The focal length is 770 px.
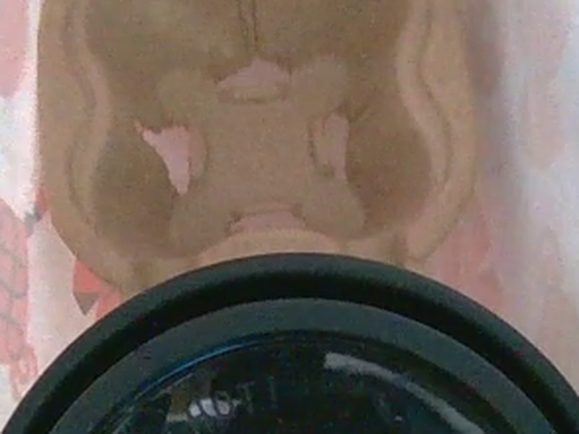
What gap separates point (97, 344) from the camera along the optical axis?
94mm

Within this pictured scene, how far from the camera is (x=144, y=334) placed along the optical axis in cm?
9.6

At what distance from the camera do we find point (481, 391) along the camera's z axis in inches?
3.43

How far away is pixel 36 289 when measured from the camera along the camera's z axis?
0.600 feet

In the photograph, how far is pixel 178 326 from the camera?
9.0cm

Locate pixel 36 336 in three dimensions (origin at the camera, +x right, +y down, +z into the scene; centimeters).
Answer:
(-6.0, 2.8, 17.9)

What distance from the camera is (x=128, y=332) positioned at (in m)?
0.095

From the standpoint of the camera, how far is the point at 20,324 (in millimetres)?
171

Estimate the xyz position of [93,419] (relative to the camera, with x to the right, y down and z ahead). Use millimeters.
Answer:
(-23, 23, 86)

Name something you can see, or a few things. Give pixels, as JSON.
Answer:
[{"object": "brown pulp cup carrier", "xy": [251, 75]}]

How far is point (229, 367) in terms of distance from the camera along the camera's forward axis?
0.089 m

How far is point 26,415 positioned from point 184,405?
0.020 meters
